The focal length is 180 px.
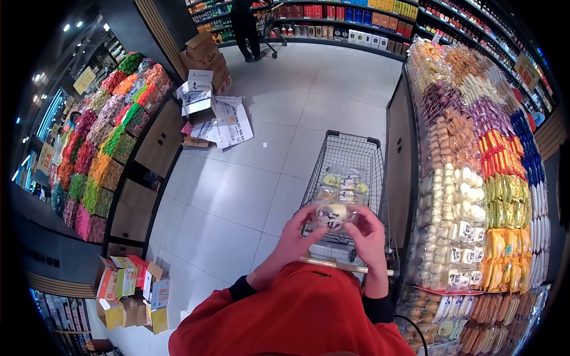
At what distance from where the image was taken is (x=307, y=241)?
0.366 meters

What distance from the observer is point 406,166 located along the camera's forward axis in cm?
113.2

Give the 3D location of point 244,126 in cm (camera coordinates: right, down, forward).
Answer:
(-56.3, -70.8, 206.7)

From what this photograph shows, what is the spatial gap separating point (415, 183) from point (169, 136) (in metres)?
2.563

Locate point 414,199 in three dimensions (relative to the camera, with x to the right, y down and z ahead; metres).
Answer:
(0.742, 0.083, 0.934)

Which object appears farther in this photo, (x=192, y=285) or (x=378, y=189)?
(x=192, y=285)

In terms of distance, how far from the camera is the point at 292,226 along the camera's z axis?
37.6 cm

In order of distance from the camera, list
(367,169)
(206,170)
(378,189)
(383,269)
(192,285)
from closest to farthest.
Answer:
(383,269), (378,189), (367,169), (192,285), (206,170)

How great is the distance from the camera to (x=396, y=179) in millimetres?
1322

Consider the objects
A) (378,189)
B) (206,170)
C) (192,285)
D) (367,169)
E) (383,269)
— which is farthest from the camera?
(206,170)

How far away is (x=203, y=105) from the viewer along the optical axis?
192.5 centimetres

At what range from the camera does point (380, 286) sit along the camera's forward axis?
0.346m

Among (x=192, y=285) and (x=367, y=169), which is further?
(x=192, y=285)

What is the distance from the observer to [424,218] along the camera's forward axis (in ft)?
2.588

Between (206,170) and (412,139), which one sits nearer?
(412,139)

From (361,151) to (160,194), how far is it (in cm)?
230.4

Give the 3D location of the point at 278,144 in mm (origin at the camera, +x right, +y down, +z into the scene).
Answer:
(-151, -450, 1996)

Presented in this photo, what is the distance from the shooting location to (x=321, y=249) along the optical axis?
5.067 feet

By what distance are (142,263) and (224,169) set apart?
1545 millimetres

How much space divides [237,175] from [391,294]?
1.748 metres

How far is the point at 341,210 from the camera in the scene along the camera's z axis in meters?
0.362

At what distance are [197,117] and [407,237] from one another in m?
2.417

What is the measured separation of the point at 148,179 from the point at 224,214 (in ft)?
4.167
